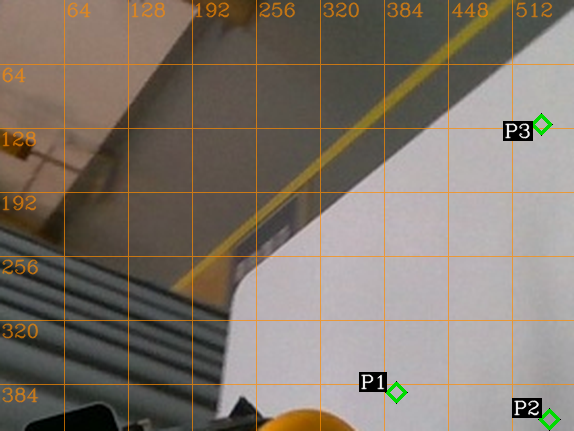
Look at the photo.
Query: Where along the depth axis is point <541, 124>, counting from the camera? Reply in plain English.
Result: Point <541, 124> is at a depth of 62cm.
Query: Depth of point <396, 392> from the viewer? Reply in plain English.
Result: From where the picture was taken, point <396, 392> is about 64cm away.
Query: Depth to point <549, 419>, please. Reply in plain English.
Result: Along the camera's viewing axis, point <549, 419> is 50cm out.
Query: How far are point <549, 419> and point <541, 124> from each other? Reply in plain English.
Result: In the real scene, point <549, 419> and point <541, 124> are separated by 22cm, point to point.
